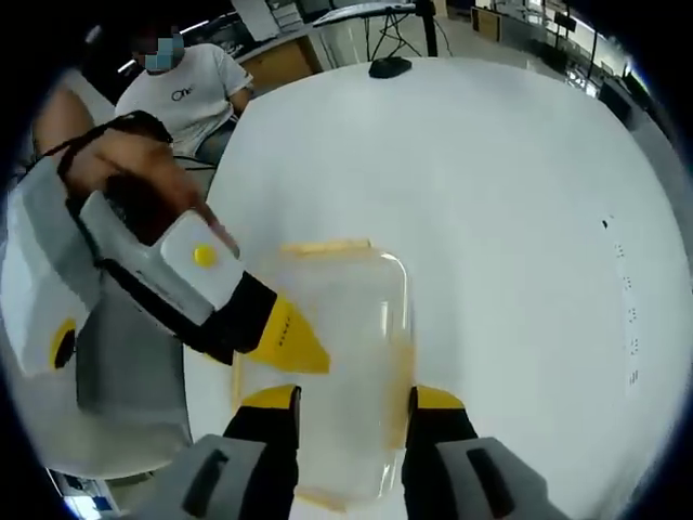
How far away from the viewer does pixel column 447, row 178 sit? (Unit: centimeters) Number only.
21.9
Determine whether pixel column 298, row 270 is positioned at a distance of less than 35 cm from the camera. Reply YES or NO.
YES
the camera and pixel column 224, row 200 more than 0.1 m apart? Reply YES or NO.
YES
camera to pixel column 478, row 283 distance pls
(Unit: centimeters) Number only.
18.2
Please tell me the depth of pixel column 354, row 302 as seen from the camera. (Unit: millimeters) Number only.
205
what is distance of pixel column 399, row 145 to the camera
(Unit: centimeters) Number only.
24.8
